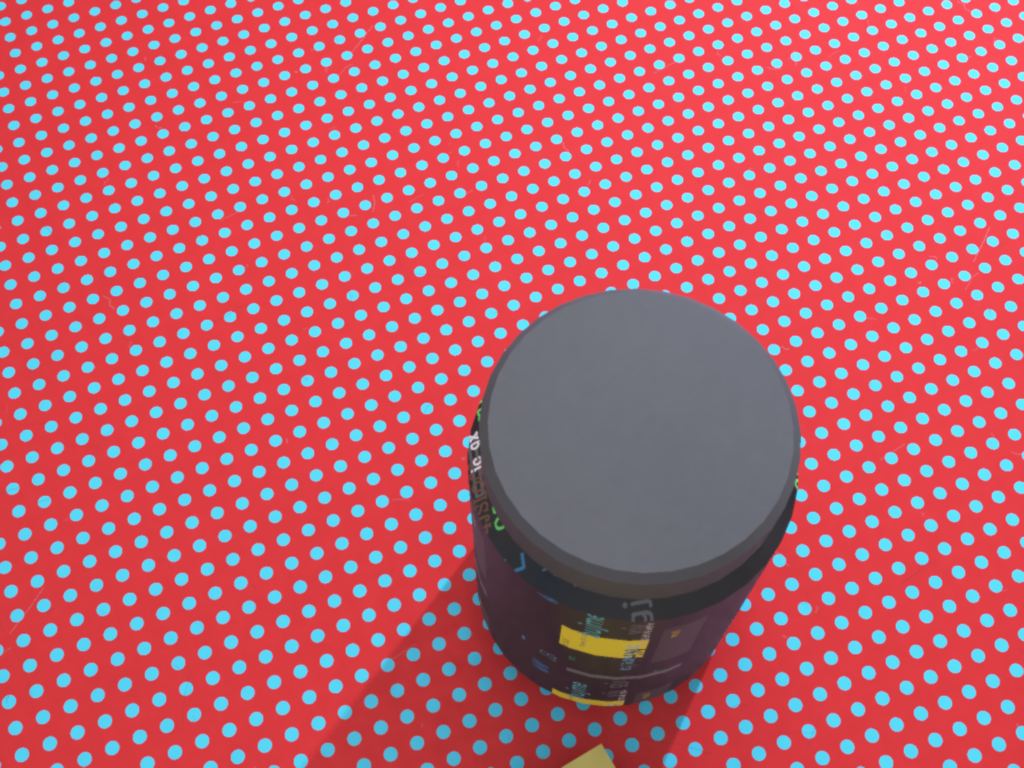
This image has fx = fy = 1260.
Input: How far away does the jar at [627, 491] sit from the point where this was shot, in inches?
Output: Approx. 10.7in.
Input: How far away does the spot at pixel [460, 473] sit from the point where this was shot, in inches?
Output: Approx. 15.8in.
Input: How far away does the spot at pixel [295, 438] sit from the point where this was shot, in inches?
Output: Approx. 16.0in.
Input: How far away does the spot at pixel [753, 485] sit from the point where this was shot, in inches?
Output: Approx. 10.7in.
